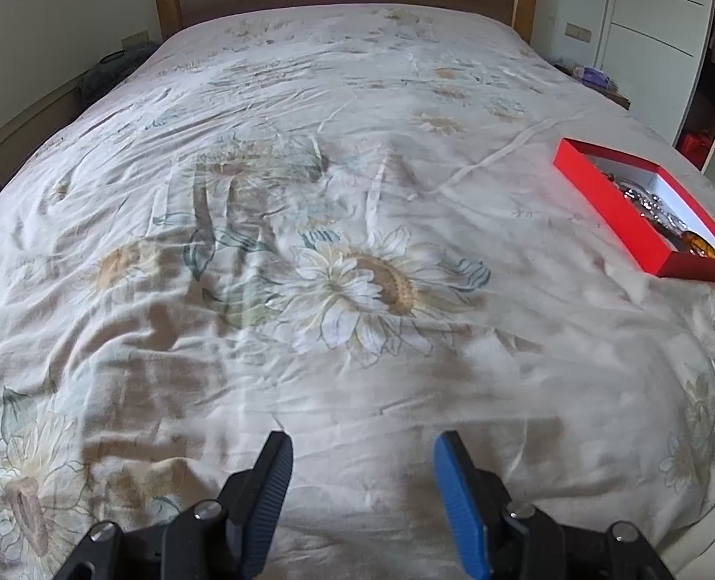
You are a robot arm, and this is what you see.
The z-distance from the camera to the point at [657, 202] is 15 inches.
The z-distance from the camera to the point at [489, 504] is 3 inches.
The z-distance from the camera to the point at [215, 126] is 18 inches.
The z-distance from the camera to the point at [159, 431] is 6 inches.
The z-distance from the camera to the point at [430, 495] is 5 inches.
